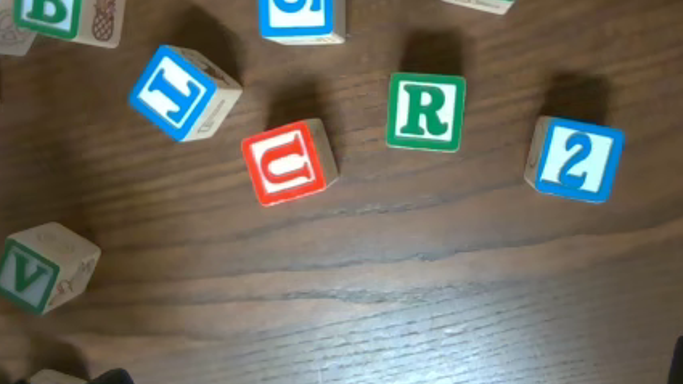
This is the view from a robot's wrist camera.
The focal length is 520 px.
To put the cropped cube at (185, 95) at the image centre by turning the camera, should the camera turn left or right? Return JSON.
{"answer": "left"}
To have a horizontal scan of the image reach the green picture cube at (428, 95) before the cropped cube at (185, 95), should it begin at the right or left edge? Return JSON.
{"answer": "right"}
